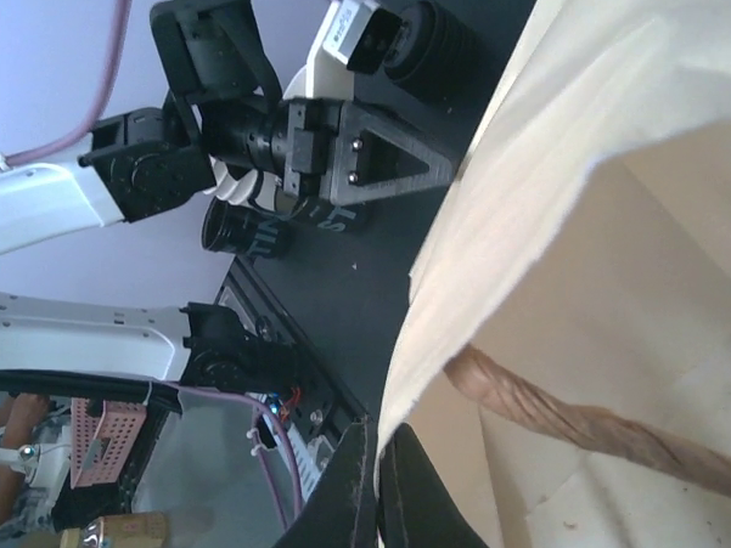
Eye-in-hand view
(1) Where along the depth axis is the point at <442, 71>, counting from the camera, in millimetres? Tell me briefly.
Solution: The range from the camera to the point at <442, 71> is 495 mm.
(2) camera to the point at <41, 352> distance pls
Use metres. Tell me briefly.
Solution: The point at <41, 352> appears at a camera distance of 0.424 m.
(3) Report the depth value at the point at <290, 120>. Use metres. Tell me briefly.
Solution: The estimated depth of the point at <290, 120> from the camera is 0.303 m.
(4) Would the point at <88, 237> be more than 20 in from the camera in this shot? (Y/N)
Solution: Y
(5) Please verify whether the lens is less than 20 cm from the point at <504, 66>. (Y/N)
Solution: N
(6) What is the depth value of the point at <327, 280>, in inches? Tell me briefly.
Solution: The z-distance from the camera to the point at <327, 280> is 23.5 in.
